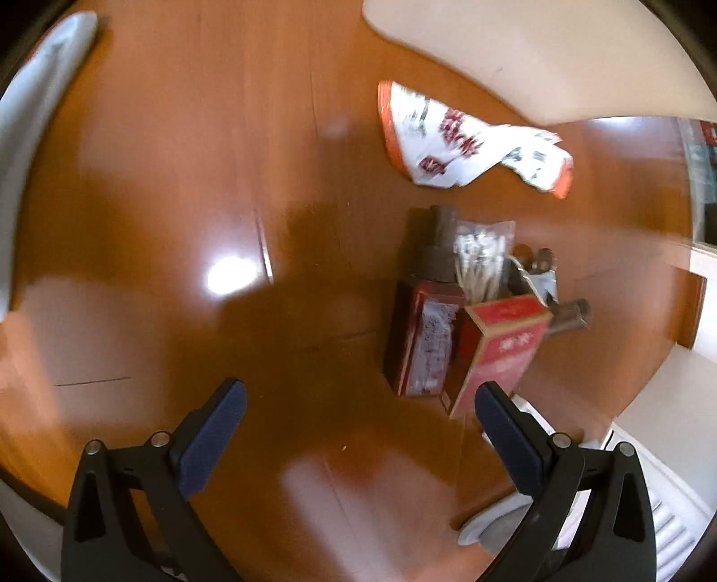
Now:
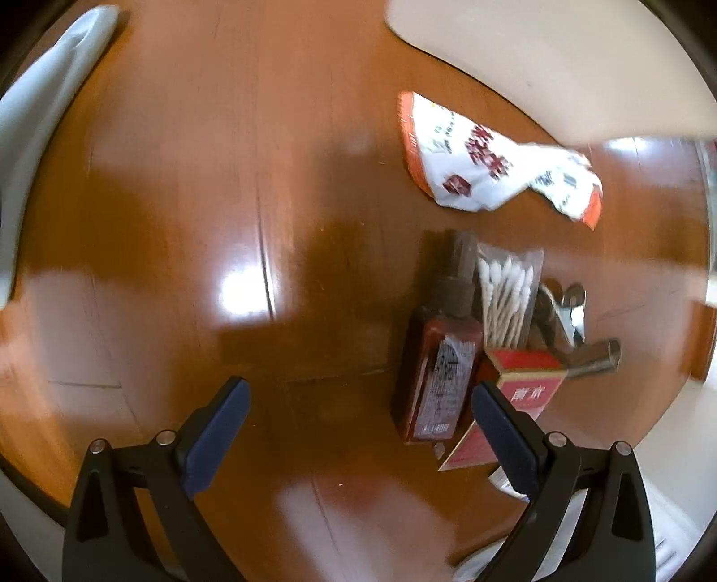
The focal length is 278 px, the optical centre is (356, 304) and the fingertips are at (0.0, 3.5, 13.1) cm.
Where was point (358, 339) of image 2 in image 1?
[350, 307]
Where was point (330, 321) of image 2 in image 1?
[324, 294]
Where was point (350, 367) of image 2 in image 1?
[345, 332]
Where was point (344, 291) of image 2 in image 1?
[336, 266]
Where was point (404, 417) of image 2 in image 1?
[397, 377]
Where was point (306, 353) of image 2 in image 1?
[303, 323]
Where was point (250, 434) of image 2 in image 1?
[256, 405]
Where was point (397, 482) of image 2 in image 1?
[397, 443]
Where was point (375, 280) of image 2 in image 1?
[363, 252]
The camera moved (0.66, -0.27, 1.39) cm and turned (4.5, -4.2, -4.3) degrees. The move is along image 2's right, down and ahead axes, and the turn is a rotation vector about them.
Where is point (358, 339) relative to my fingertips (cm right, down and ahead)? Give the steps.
Same point in image 1: (350, 307)
Lens distortion: small
With the camera's turn undone = (350, 307) rotated by (-4.5, 4.2, 4.3) degrees = (369, 329)
Shift in x = 369 - 358 = 11 px
Pixels from centre = 369 - 356 = 13 px
Depth = (focal length * move right - pixels from centre * move ahead) / shift = (278 * 0.66 - 13 * 1.39) / 11 = (183.48 - 18.07) / 11 = 165.41 / 11 = 15.0 cm
Right of the camera = (x - centre x) * depth / focal length = (358 - 356) * 15.0 / 278 = 0.1 cm
Down from the camera = (y - centre y) * depth / focal length = (339 - 304) * 15.0 / 278 = 1.9 cm
Offset = (right, down, depth) - fingertips = (0.1, 1.9, 15.0) - (0.0, 3.5, 13.1) = (0.1, -1.6, 1.9) cm
Would the fingertips close on that exact spot? no
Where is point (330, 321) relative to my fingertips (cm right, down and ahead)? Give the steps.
Same point in image 1: (324, 294)
Lens distortion: too large to triangulate
Depth ~ 14.0 cm
Right of the camera = (x - centre x) * depth / focal length = (330 - 356) * 14.0 / 278 = -1.3 cm
Down from the camera = (y - centre y) * depth / focal length = (321 - 304) * 14.0 / 278 = 0.9 cm
Offset = (right, down, depth) - fingertips = (-1.3, 0.9, 14.0) - (0.0, 3.5, 13.1) = (-1.3, -2.6, 0.9) cm
Would the fingertips close on that exact spot? no
